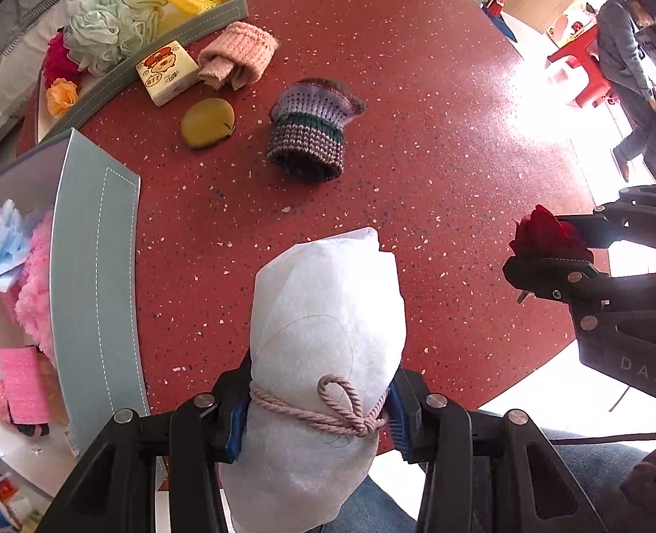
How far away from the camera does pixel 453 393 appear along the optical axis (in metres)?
0.213

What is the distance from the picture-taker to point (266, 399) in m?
0.074

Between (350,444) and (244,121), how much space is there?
246 millimetres

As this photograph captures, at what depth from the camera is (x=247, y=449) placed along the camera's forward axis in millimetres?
69

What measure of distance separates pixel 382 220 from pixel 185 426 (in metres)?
0.197

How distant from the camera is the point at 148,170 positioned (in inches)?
8.15

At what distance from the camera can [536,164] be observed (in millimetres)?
241

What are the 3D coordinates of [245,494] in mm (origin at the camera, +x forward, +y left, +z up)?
(65, 26, -73)

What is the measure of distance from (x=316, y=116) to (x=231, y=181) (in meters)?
0.087

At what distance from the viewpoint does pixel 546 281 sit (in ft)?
0.337

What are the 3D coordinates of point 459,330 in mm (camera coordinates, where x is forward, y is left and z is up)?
(218, -113, -54)

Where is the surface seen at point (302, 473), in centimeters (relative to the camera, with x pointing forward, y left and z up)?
(6.4, 0.7, -5.9)

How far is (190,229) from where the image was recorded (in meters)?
0.207

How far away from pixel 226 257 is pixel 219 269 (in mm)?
11

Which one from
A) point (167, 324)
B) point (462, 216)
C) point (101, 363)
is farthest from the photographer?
point (462, 216)

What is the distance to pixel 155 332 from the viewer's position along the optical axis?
0.198 m

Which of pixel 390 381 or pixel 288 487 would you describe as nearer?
pixel 288 487

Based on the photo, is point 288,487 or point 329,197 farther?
point 329,197

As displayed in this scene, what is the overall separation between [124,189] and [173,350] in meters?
0.140

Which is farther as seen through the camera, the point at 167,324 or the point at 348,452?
the point at 167,324

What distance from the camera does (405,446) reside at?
65 mm

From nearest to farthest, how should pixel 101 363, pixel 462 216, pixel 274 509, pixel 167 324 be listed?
pixel 274 509
pixel 101 363
pixel 167 324
pixel 462 216
